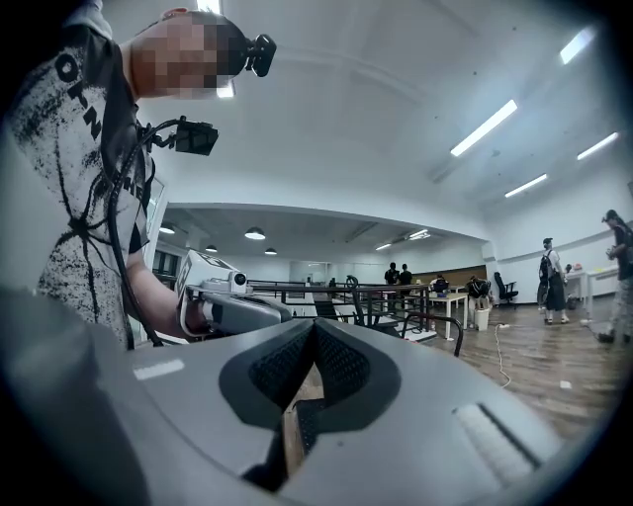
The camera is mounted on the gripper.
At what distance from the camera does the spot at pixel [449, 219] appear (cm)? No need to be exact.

The camera is 279 centimeters from the spot at pixel [449, 219].

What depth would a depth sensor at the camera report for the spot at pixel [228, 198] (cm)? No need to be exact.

Estimated at 182 centimeters.

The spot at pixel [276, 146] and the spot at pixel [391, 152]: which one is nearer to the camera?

The spot at pixel [276, 146] is the nearer one.

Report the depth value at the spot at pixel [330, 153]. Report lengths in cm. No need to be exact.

Maybe 230 centimeters.

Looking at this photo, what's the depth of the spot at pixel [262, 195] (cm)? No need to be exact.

Close to 192 centimeters.

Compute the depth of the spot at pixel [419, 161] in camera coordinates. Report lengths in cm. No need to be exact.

257 centimeters or so.

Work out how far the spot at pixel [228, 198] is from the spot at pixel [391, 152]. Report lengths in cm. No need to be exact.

Just about 298 centimeters.

